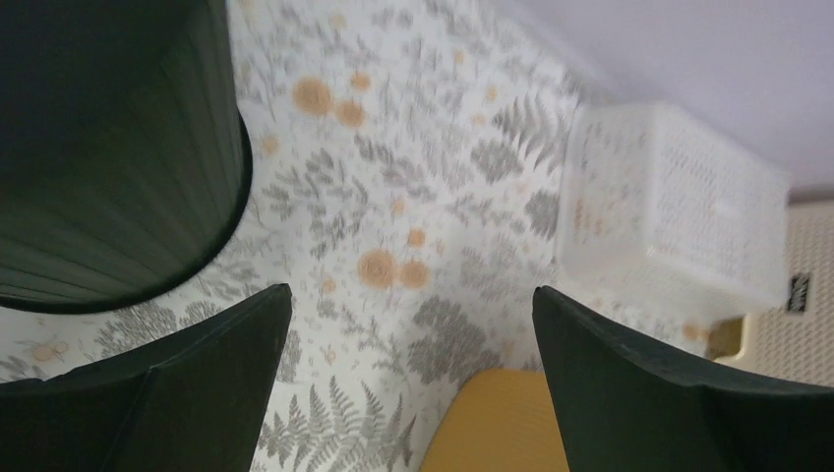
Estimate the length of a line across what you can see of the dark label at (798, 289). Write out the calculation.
Physical span ≈ 5.9 cm
Edge pixels: (795, 313), (802, 272)
Span in the image = √((802 − 795)² + (313 − 272)²) = 42 px
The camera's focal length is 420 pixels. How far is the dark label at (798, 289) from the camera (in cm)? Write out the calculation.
Distance = focal length × physical span ÷ span in the image = 420 × 5.9 ÷ 42 = 59.0 cm
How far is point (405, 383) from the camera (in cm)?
42.4
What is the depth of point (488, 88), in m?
0.51
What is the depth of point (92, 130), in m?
0.11
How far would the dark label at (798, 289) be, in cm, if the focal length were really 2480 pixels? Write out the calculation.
Distance = focal length × physical span ÷ span in the image = 2480 × 5.9 ÷ 42 = 348.4 cm
